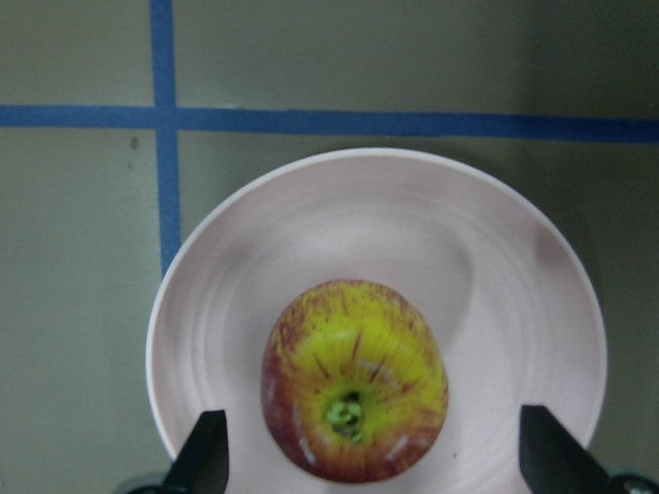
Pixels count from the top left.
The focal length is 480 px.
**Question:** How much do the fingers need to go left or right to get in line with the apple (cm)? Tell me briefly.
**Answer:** 0.5 cm left to line up with the apple.

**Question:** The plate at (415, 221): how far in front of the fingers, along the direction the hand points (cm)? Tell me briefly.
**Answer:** 5.7 cm or so.

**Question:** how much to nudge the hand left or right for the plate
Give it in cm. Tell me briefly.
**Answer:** It's 2.4 cm right.

